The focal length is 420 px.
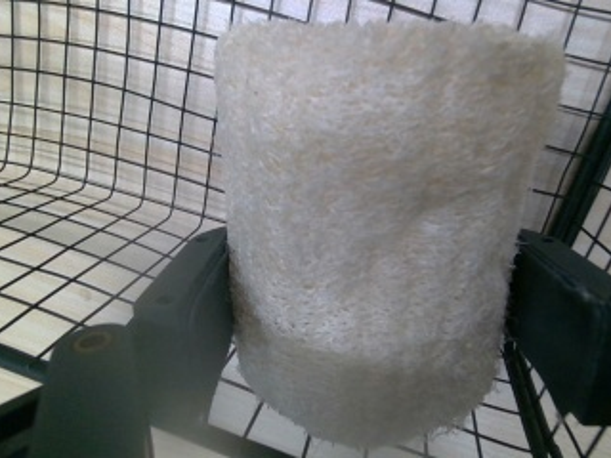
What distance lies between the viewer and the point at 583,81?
115 mm

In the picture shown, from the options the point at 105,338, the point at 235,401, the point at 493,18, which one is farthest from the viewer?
the point at 235,401

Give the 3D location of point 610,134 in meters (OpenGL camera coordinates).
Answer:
(0.090, 0.028, -0.116)

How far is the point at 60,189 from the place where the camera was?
0.18 m

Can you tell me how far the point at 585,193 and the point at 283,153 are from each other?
0.11 meters

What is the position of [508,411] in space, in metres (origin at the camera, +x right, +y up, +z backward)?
(0.076, -0.068, -0.149)

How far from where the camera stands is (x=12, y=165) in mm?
186

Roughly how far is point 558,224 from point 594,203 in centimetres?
1.2

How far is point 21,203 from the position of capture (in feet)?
0.62

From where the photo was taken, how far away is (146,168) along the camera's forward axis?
0.540ft

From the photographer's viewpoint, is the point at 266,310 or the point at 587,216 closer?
the point at 266,310

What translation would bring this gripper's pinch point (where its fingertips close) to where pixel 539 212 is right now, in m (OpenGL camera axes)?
(0.059, 0.014, -0.017)

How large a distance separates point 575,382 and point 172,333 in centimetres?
6.9

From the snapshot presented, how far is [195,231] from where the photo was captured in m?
0.17

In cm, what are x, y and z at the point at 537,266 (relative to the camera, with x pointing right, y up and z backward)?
(4.7, -0.8, -8.1)

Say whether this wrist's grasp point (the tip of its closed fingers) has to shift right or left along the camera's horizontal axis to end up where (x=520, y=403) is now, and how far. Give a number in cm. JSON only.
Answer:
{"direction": "right", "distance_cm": 4.4}

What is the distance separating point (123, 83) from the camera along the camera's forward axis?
159mm

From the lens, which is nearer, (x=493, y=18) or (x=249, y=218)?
(x=249, y=218)

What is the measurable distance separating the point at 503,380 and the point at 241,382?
108mm

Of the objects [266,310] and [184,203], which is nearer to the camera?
[266,310]

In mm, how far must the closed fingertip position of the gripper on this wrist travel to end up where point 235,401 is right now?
113

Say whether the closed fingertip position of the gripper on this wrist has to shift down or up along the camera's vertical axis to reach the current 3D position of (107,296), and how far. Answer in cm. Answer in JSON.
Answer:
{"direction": "down", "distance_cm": 2.2}

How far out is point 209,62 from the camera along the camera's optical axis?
147mm

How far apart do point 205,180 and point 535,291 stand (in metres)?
0.12

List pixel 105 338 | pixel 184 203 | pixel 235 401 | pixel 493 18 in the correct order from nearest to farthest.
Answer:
pixel 105 338, pixel 493 18, pixel 184 203, pixel 235 401

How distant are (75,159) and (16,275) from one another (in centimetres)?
7.3

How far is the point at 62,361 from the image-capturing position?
0.06m
